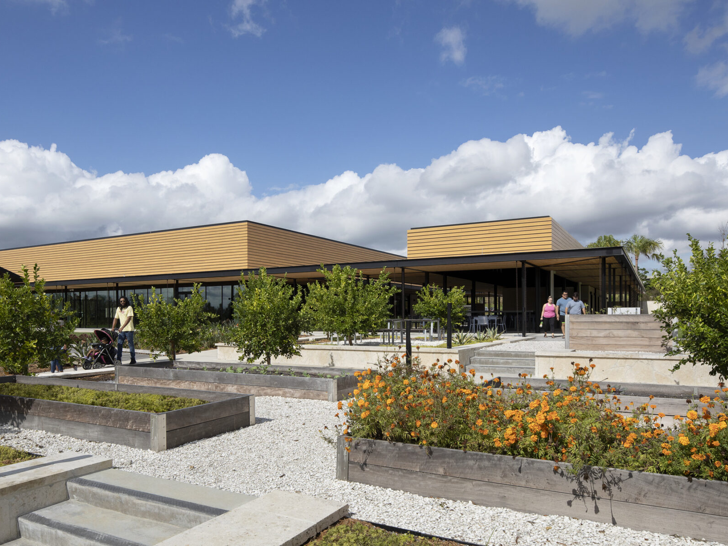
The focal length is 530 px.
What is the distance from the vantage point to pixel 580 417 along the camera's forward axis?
14.1 feet

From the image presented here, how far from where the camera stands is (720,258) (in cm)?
676

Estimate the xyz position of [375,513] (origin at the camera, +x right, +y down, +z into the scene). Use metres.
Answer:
(0.09, 1.87, 4.11)

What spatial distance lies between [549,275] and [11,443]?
24.3 meters

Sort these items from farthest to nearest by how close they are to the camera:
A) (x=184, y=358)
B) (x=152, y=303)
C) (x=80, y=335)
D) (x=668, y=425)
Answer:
(x=80, y=335) > (x=184, y=358) > (x=152, y=303) > (x=668, y=425)

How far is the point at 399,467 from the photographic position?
4557mm

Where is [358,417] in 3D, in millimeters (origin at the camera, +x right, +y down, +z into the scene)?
(-51, 1338, 4910)

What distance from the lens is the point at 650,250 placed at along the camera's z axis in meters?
58.5

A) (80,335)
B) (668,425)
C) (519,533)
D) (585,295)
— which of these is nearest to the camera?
(519,533)

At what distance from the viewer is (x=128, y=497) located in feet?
13.3

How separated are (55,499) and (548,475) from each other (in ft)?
12.9

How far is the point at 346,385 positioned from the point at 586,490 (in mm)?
5535

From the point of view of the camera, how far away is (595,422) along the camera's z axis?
4.14m

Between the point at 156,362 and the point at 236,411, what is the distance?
659 centimetres

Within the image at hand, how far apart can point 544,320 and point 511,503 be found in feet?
57.5

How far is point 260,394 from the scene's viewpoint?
31.2 ft

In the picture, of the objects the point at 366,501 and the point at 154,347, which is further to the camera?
the point at 154,347

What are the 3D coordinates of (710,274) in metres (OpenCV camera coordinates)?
(4.24, 0.02, 6.61)

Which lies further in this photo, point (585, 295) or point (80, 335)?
point (585, 295)

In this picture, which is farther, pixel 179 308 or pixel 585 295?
pixel 585 295

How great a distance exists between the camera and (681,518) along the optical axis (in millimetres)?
3639

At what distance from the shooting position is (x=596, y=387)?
458 centimetres

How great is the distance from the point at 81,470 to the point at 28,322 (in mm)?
5927
